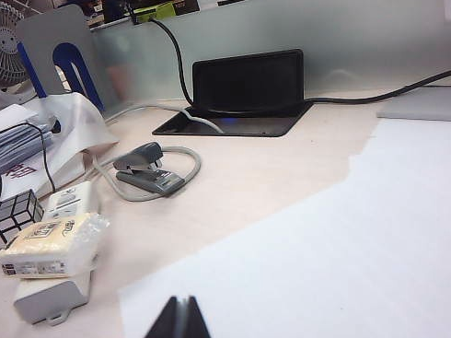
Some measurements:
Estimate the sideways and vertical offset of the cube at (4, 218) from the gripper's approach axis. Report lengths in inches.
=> It's 9.1 in left and 9.1 in down in the gripper's frame.
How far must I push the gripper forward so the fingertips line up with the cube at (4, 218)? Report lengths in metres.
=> 0.277 m in the pointing direction.
